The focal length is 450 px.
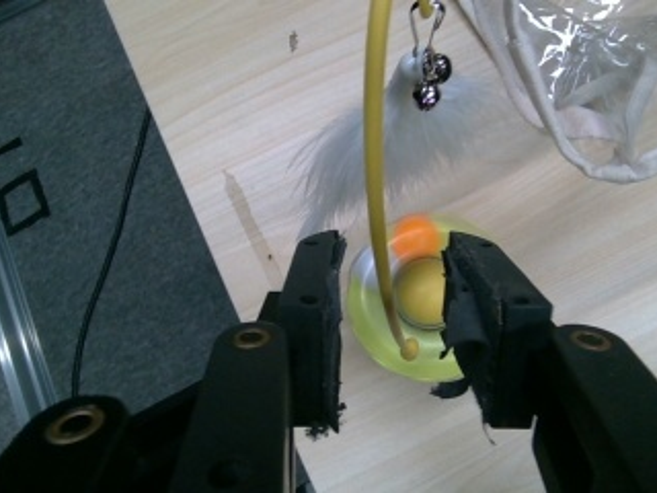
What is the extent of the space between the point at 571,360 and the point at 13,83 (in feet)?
4.408

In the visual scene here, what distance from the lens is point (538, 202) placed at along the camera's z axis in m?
0.275

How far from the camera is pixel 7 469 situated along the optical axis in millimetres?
51

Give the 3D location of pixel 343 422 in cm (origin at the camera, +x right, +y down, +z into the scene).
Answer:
(1.0, 10.9, 27.5)

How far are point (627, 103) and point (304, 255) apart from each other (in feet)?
0.742

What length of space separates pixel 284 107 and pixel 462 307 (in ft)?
0.820

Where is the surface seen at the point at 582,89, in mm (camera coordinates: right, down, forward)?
(161, -100, 272)

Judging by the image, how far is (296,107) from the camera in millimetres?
306

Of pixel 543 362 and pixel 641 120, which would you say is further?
pixel 641 120

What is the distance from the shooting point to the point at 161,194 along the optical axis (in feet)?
3.257

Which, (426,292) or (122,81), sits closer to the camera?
(426,292)

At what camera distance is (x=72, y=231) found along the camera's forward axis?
101.1 centimetres

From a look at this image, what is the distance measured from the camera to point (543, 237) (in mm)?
272

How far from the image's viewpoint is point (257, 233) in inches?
11.76

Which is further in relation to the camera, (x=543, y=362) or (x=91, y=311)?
(x=91, y=311)

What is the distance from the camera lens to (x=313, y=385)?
80 millimetres

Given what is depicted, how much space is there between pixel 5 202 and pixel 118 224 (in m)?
0.279

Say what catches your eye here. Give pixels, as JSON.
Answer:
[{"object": "white feather", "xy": [403, 144]}]
